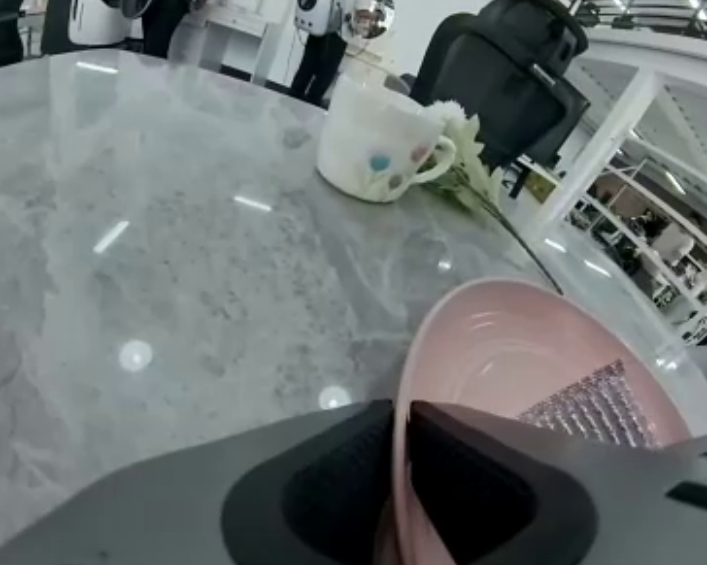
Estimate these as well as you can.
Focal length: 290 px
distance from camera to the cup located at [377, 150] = 21.5 centimeters
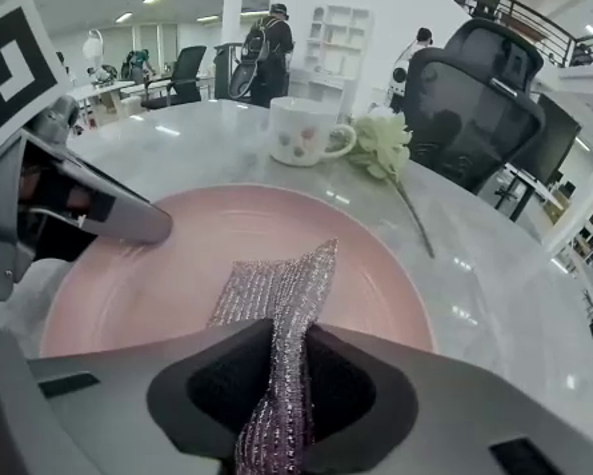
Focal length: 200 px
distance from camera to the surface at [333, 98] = 294.9 centimeters
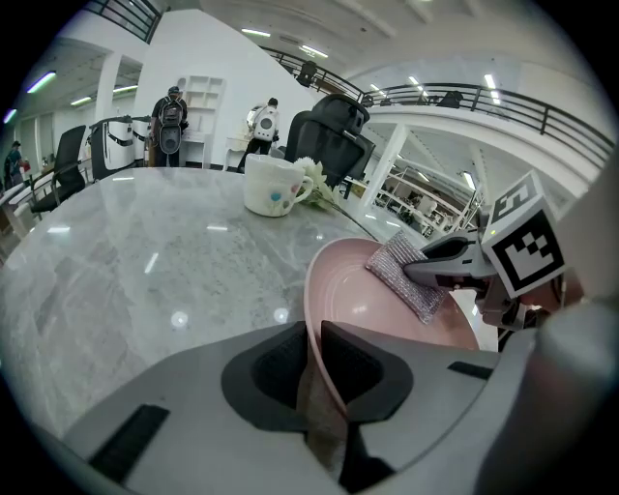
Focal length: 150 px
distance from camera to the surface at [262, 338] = 7.4 centimeters
